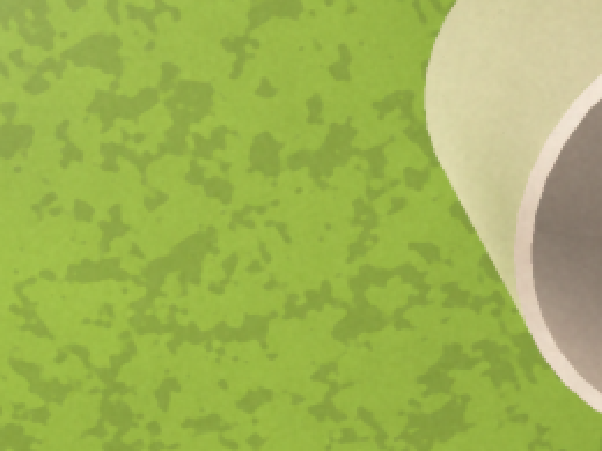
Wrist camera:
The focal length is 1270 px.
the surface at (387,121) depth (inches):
13.0
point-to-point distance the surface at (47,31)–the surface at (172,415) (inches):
4.5
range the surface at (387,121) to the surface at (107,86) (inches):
2.9
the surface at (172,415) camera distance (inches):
14.0
